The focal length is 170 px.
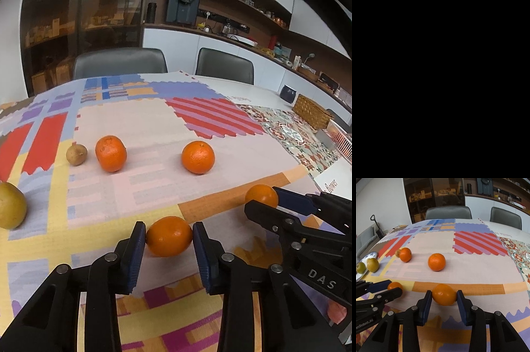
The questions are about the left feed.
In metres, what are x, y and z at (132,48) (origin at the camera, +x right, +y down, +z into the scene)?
(-0.166, -0.512, 0.501)

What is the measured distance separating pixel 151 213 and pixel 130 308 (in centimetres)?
9.0

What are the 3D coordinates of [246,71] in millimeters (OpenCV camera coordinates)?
(414, -606, 765)

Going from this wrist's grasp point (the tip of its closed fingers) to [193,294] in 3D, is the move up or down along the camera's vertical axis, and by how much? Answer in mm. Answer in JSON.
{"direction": "down", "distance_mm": 54}

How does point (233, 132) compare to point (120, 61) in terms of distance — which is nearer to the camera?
point (233, 132)

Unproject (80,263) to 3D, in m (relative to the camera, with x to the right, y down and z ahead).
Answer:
(-0.081, 0.074, 0.110)

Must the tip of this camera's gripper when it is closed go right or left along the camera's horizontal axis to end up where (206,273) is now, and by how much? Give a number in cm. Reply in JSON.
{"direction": "right", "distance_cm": 2.1}

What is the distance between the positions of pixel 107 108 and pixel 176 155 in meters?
0.19

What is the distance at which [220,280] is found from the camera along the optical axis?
6.7 cm

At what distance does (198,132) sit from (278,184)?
154 mm

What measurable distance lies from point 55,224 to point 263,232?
21.9cm

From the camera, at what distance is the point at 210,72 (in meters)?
0.74

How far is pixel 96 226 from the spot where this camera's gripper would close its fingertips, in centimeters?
6.9

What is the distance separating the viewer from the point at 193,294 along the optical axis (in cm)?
11.0

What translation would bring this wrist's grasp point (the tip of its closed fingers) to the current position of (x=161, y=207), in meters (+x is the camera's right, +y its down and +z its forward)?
(-0.009, -0.010, 0.035)

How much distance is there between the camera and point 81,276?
62 mm

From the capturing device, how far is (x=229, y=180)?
20.3 centimetres

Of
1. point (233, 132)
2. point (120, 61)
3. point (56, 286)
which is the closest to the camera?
point (56, 286)

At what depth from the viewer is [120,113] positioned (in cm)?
28.4

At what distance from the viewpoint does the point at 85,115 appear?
0.27m

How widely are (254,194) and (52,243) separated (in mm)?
196

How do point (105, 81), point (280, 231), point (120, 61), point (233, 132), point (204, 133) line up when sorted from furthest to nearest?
1. point (120, 61)
2. point (105, 81)
3. point (233, 132)
4. point (204, 133)
5. point (280, 231)

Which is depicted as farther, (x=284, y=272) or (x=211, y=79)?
(x=211, y=79)

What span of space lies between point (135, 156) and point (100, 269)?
16.1 cm

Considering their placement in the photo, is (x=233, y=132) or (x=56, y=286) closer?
(x=56, y=286)

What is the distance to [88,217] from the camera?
5.56 inches

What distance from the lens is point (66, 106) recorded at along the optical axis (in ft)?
0.98
